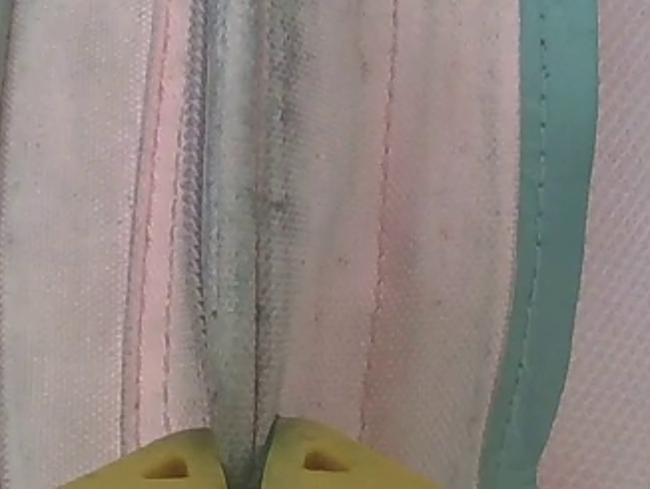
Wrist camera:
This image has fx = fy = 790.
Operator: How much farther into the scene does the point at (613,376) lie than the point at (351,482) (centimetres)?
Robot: Subtracting the depth of the point at (351,482) from that of the point at (613,376) gives 5.5 cm.
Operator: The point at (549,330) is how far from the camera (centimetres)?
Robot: The distance between the lens and the point at (549,330) is 12.0 cm.
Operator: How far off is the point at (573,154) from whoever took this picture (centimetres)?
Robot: In camera coordinates, the point at (573,154) has a depth of 11.8 cm.
